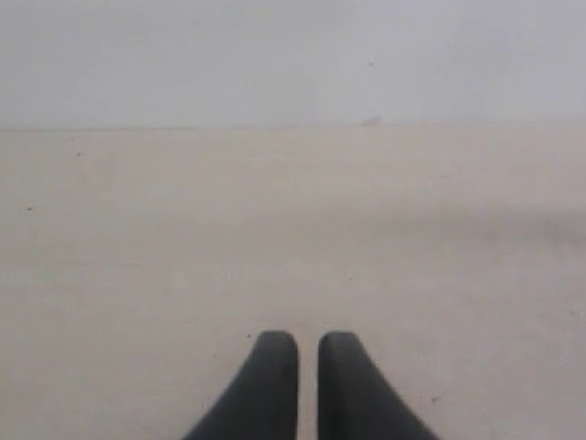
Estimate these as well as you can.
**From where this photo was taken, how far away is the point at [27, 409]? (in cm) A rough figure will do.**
About 38 cm.

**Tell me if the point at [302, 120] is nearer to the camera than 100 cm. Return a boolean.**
True

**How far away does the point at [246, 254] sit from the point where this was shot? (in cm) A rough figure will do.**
About 53 cm from the camera.

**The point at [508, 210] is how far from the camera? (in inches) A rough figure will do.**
Depth: 25 in.

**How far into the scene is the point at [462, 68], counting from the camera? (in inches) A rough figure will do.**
29 in, roughly.

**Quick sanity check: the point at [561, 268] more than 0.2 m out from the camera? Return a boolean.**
True

